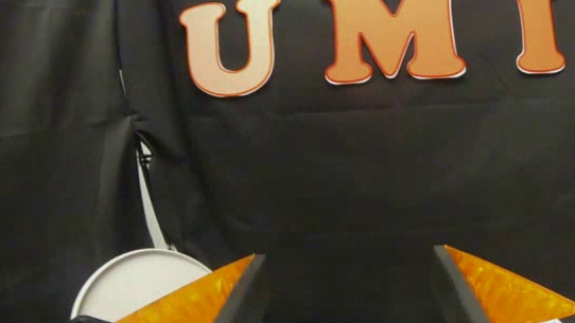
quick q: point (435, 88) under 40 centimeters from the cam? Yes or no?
No
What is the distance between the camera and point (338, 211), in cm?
It's roughly 111.6 centimeters from the lens.
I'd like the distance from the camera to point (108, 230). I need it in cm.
Point (108, 230) sits about 112.0 centimeters away.
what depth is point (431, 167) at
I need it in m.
Maybe 0.978 meters.
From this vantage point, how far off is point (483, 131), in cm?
The depth is 90.6 centimeters.
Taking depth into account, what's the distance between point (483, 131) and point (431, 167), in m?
About 0.202 meters.
